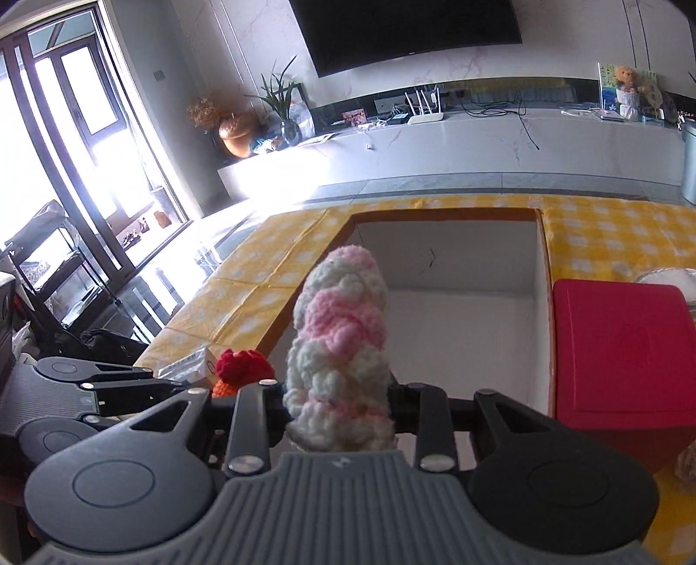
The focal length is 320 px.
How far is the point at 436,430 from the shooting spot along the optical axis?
0.070 metres

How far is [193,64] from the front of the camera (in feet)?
6.302

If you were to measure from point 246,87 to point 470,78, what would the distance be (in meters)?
1.526

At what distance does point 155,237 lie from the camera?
2.525 m

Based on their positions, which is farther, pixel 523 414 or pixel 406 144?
pixel 406 144

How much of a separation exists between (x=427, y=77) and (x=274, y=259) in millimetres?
1589

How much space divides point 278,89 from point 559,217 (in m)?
2.016

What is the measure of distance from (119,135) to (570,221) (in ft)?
12.438

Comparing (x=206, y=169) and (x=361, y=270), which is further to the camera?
(x=206, y=169)

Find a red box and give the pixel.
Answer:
[622, 343]

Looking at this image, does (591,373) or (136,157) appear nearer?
(591,373)

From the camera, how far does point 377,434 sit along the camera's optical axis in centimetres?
7.8

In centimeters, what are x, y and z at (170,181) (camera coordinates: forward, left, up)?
(222.4, 137.3, 88.3)

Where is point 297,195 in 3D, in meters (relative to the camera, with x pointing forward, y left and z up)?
(2.056, 0.300, 0.635)

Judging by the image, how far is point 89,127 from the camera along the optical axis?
2.233m

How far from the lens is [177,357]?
1.523 ft

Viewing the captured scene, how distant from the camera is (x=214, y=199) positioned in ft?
8.133

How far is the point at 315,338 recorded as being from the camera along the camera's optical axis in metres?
0.087
